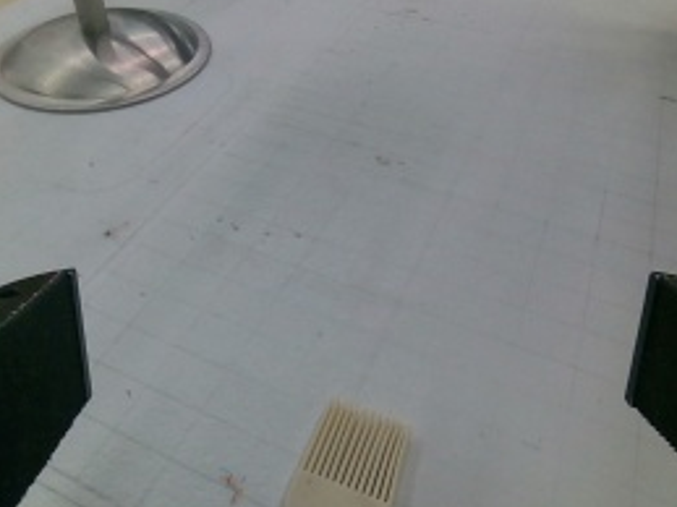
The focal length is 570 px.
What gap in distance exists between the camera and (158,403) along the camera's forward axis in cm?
20.0

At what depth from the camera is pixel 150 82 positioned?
35.3cm

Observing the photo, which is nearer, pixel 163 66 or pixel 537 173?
pixel 537 173

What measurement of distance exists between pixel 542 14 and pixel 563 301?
30.5 centimetres

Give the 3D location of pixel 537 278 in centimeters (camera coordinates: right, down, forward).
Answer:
(8.7, 1.1, 25.5)

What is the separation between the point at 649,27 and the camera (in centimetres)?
45.1

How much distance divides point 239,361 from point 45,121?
21.0cm

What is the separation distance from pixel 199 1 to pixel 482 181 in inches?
11.42

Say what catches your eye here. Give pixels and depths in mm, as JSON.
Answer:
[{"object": "brush", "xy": [343, 484], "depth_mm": 178}]

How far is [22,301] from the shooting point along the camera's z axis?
0.076m

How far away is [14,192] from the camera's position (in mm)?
277

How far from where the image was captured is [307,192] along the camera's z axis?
0.289 metres

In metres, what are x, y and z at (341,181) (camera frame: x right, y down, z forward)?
(0.001, -0.037, 0.296)

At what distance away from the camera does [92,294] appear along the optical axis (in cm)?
23.4

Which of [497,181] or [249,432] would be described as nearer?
[249,432]

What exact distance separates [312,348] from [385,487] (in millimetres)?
61

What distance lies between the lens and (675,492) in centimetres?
19.1

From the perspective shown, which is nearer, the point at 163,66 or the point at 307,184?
the point at 307,184
